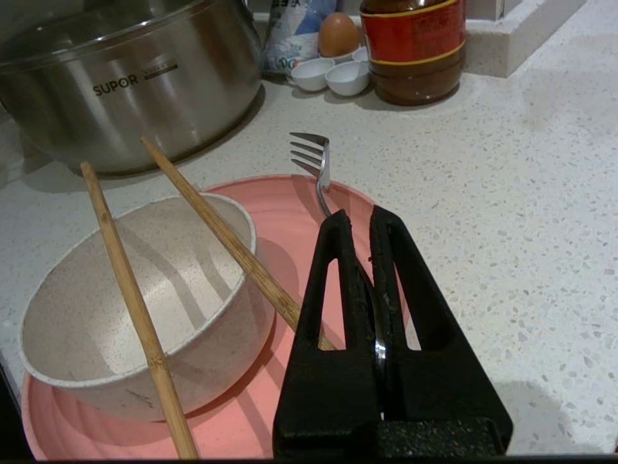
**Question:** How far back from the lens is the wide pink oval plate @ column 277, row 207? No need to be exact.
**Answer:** Its depth is about 29cm.

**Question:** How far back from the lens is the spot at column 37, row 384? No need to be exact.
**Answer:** Its depth is about 21cm.

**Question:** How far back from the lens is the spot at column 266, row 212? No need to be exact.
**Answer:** Its depth is about 29cm.

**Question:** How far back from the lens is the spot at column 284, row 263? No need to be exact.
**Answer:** Its depth is about 26cm.

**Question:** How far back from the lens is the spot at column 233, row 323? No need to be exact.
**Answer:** Its depth is about 18cm.

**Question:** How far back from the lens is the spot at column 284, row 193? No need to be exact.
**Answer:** Its depth is about 28cm.

